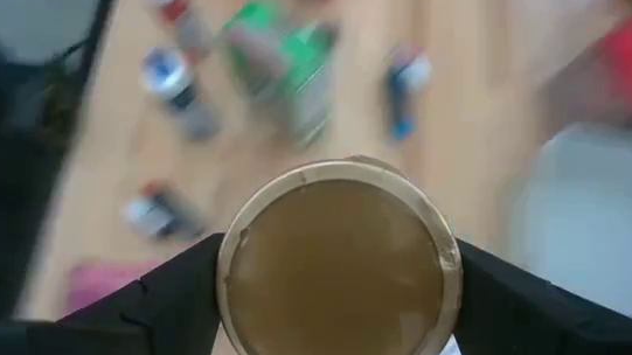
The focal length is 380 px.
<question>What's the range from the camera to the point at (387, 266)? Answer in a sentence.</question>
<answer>From the viewpoint of this photo, the point at (387, 266) is 91 mm away.</answer>
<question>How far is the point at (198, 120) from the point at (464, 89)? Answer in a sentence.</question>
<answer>The point at (464, 89) lies at a distance from the point at (198, 120) of about 255 mm.</answer>
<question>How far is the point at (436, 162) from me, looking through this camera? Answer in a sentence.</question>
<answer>The point at (436, 162) is at a depth of 355 mm.</answer>
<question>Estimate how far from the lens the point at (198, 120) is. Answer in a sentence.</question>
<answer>The z-distance from the camera to the point at (198, 120) is 331 mm.</answer>
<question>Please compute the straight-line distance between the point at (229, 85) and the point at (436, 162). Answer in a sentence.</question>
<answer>As the crow flies, the point at (229, 85) to the point at (436, 162) is 214 mm.</answer>
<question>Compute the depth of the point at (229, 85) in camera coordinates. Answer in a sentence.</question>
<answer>The depth of the point at (229, 85) is 379 mm.</answer>
